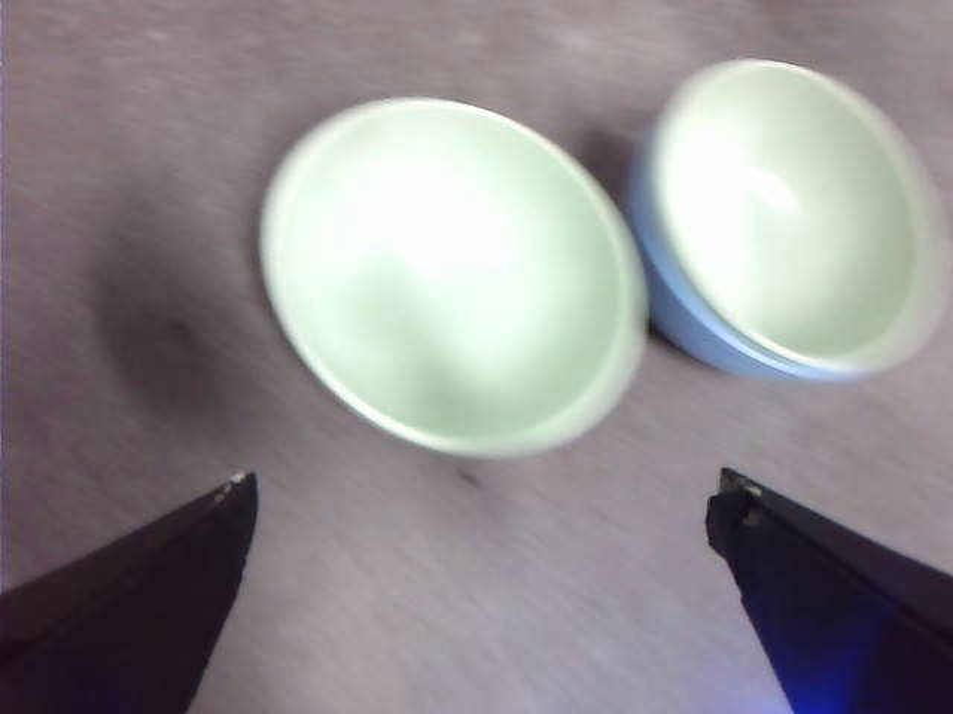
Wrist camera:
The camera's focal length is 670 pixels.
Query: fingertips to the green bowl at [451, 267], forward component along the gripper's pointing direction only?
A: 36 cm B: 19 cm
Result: B: 19 cm
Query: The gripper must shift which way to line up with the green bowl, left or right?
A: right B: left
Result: B: left
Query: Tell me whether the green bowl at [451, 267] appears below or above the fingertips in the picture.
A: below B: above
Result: B: above
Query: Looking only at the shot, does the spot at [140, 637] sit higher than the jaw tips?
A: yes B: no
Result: B: no
